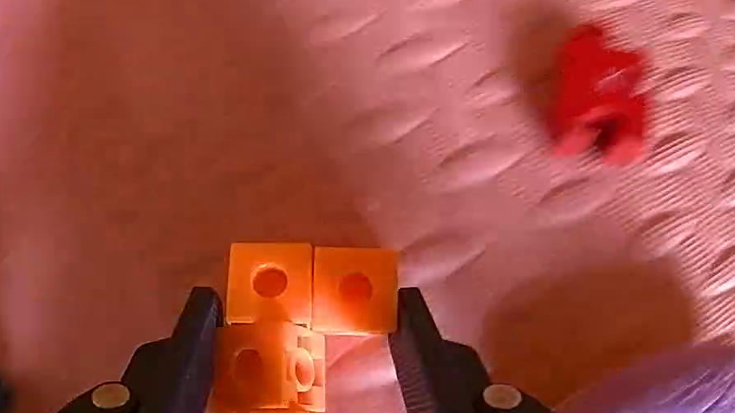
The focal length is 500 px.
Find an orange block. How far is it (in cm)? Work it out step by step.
Pixel: (354, 298)
Endpoints: (353, 333), (355, 248)
Apparent size = sqrt((355 - 353)^2 + (333 - 248)^2) = 85 px
Physical size ≈ 1.9 cm
Distance = focal length * physical size / apparent size = 500 * 1.9 / 85 = 11.2 cm
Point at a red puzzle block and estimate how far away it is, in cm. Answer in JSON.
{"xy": [599, 107], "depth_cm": 12.6}
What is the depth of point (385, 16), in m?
0.168
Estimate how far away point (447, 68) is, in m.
0.156
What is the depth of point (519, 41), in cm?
15.7
